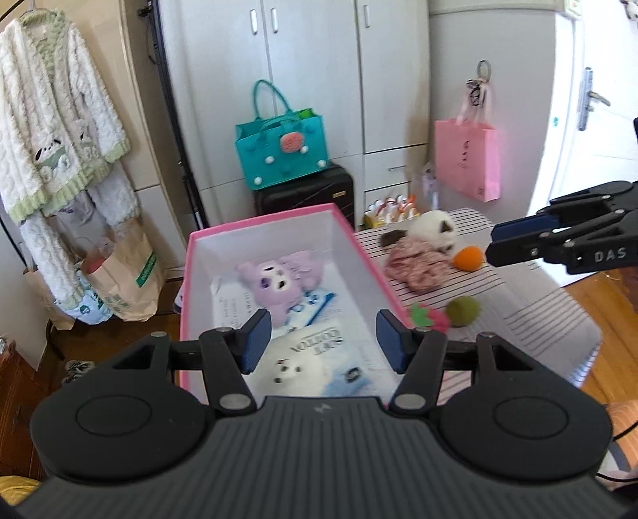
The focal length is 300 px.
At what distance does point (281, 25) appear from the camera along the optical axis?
0.836 meters

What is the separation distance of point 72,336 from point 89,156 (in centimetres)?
99.7

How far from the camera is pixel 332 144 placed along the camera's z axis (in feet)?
3.864

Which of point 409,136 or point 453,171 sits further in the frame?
point 409,136

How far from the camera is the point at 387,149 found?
127.4 centimetres

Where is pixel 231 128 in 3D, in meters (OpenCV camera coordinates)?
(-0.329, -0.433, 1.005)

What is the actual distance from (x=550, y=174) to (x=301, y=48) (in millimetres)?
962

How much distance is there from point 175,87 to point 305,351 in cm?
98.3

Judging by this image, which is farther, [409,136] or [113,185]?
[409,136]

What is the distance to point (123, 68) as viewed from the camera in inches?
31.07

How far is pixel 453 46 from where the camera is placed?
3.026ft

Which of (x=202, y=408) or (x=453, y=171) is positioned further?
(x=453, y=171)

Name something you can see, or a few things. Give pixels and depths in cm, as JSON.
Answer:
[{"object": "pink floral cloth", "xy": [415, 264], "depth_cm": 42.8}, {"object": "strawberry toy", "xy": [427, 317], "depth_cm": 33.7}, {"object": "pink paper bag", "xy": [467, 160], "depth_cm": 97.6}, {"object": "orange ball", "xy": [469, 258], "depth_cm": 43.1}, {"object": "white plush cat", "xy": [435, 230], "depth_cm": 43.9}, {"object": "green ball", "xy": [463, 310], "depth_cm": 35.5}]

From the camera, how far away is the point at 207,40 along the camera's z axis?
786 mm

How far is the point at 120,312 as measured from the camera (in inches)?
37.94

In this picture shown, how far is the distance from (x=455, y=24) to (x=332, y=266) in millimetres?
1121

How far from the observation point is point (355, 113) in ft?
3.702

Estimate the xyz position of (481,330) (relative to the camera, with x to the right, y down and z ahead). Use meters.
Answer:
(0.218, 0.114, 0.352)
